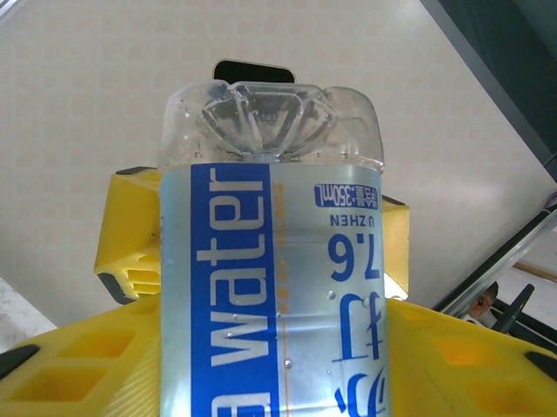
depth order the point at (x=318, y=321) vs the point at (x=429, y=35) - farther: point at (x=429, y=35)
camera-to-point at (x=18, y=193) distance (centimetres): 66
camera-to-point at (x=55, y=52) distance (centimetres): 63
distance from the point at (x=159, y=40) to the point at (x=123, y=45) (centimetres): 7
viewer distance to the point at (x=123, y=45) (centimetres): 64
